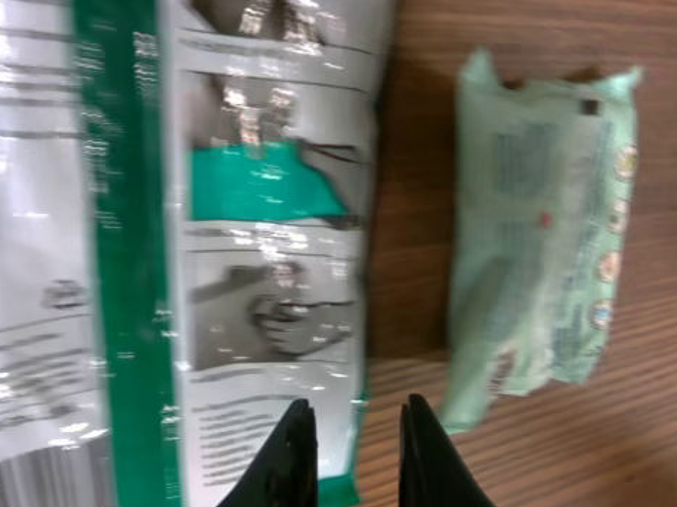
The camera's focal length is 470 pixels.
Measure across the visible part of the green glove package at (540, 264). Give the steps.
True span ≈ 11.0 cm
Endpoints: (534, 389), (549, 81)
Span in the image = √((549 - 534)² + (389 - 81)²) = 308 px
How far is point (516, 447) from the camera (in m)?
0.23
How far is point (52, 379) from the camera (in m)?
0.12
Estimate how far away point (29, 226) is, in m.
0.11
